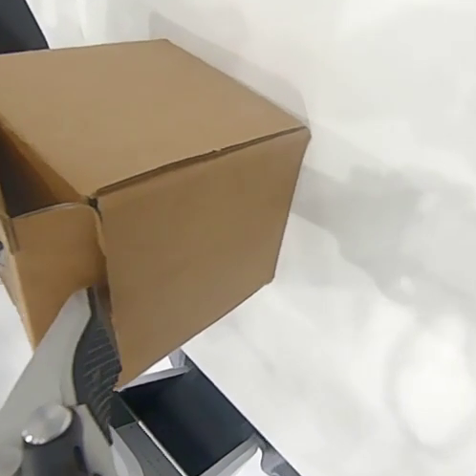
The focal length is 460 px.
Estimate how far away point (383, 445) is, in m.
0.21
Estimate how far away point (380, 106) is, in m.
0.14
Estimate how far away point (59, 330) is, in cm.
9.9
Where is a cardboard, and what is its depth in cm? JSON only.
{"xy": [133, 171], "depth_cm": 11.3}
